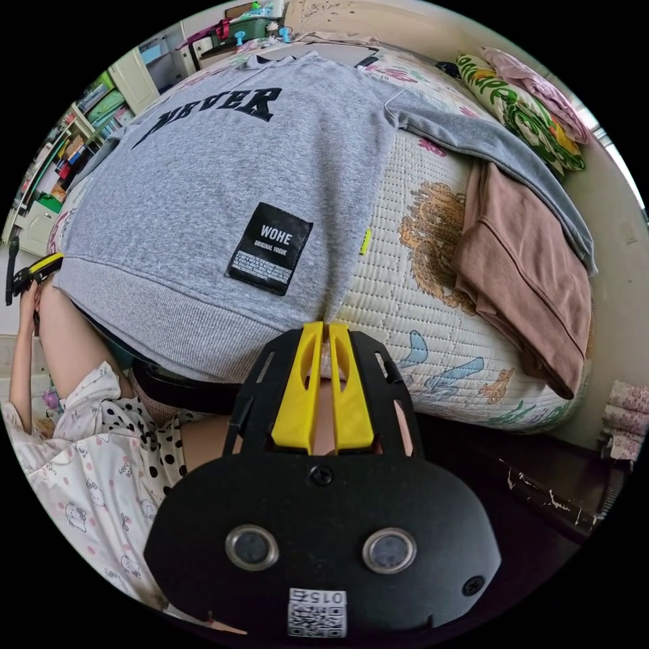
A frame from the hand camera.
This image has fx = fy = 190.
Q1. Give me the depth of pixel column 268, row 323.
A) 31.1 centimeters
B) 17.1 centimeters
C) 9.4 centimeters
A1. B

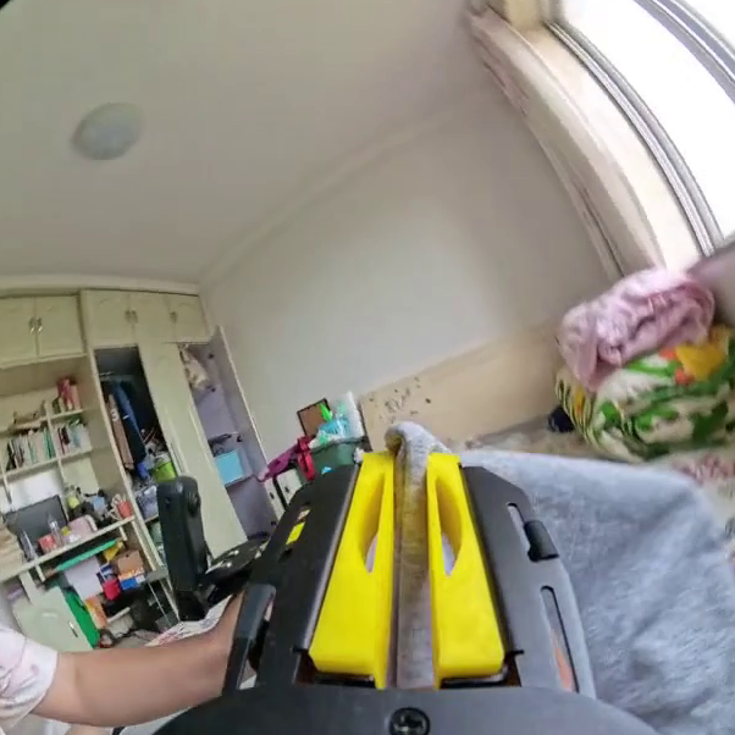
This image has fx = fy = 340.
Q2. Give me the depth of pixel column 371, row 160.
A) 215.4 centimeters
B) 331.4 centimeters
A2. B

